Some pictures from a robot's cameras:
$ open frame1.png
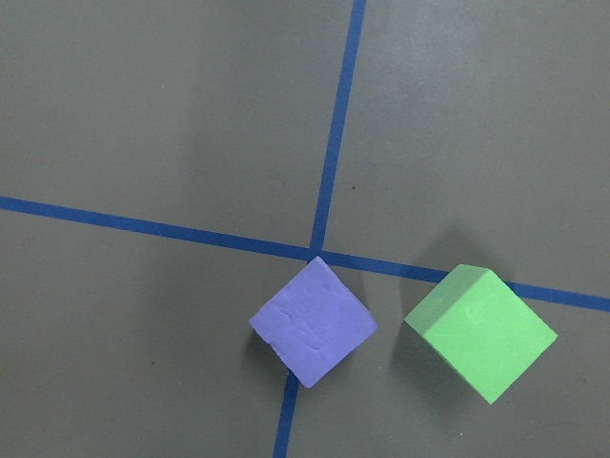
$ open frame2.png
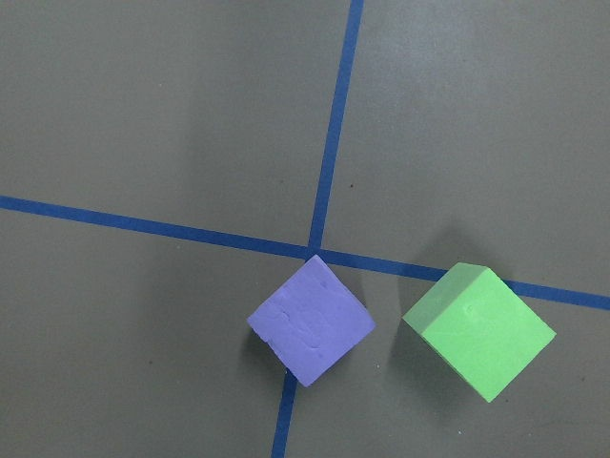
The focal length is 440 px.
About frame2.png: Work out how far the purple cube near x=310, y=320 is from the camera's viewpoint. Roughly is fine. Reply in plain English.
I'd say 11 inches.
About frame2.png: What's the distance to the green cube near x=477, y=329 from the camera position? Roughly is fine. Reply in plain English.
Estimated at 11 inches.
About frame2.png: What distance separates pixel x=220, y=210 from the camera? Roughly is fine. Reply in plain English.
Roughly 13 inches.
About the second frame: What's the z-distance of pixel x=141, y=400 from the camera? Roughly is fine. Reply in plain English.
13 inches.
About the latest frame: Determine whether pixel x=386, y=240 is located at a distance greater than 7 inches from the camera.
yes
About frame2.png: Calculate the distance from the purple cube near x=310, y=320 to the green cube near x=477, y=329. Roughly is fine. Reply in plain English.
It comes to 4 inches.
